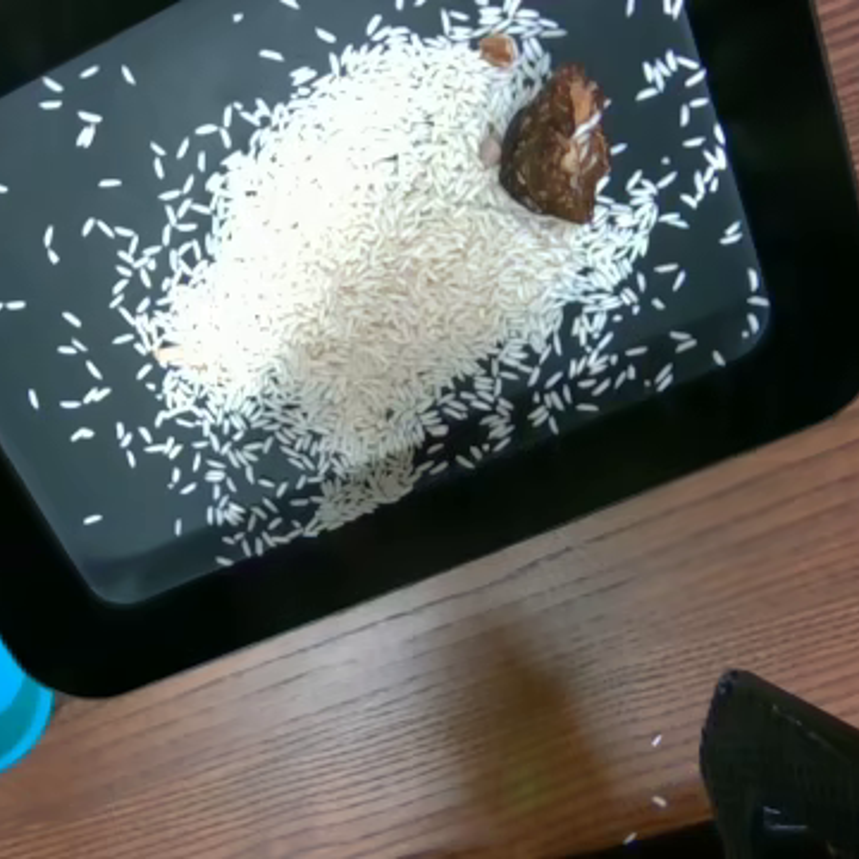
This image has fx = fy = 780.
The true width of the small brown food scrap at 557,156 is 3 cm.
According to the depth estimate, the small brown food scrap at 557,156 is 20 cm from the camera.
